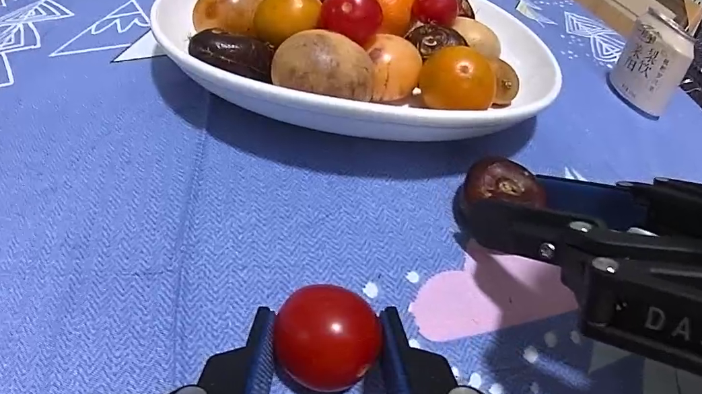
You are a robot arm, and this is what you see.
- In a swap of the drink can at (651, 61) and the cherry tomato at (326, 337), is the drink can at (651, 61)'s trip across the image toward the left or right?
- left
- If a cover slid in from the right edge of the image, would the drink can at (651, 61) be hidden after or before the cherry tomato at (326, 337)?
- before
